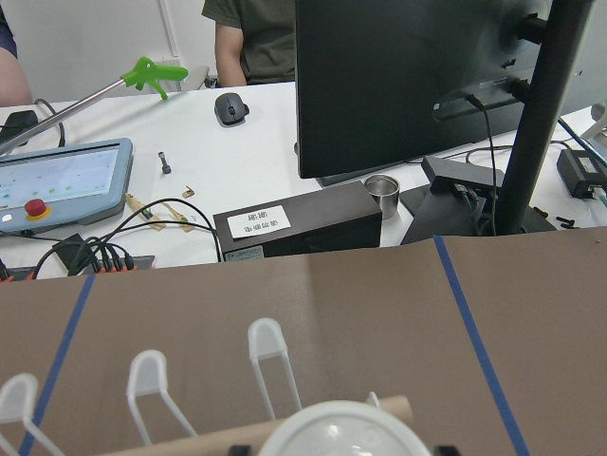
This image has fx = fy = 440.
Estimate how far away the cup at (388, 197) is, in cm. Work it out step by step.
Real size ~ 6.5 cm
Edges: (376, 175), (396, 210)
Size in the image = sqrt((396 - 376)**2 + (210 - 175)**2) = 40 px
Depth = focal length * real size / size in the image = 440 * 6.5 / 40 = 71.5 cm
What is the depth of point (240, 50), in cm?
134.1
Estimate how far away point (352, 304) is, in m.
0.452
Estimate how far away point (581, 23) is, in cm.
42.9
